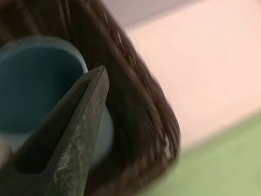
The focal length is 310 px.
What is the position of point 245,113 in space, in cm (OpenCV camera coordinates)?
(11.5, 1.6, 29.8)

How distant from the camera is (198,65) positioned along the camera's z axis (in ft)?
1.08

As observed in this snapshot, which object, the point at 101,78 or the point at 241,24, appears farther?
the point at 241,24

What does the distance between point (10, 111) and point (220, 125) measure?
7.14 inches

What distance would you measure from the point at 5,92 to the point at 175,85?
15.9 cm

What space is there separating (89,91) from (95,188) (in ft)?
0.66

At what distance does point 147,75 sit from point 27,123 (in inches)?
4.08

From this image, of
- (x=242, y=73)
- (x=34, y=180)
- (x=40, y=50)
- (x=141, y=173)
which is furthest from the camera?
(x=242, y=73)

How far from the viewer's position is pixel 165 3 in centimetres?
35.6

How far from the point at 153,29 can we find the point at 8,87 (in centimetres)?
18.0

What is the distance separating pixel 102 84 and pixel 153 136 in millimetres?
98

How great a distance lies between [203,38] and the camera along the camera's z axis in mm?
344

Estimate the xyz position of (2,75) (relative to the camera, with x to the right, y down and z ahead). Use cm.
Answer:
(-8.3, -1.5, 22.7)

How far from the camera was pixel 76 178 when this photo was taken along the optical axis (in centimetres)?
9.3

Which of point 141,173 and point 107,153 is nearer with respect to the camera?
point 141,173

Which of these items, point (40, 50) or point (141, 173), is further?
point (40, 50)

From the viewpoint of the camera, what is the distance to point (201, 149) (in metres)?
0.29

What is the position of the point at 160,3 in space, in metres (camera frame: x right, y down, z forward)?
(0.035, -0.108, 0.353)

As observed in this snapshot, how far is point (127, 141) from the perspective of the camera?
0.970ft

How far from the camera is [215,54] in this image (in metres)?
0.33

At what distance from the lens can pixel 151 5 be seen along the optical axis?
350mm

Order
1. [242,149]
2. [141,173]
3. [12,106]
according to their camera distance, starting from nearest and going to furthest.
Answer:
[141,173] < [12,106] < [242,149]

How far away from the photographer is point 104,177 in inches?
11.54
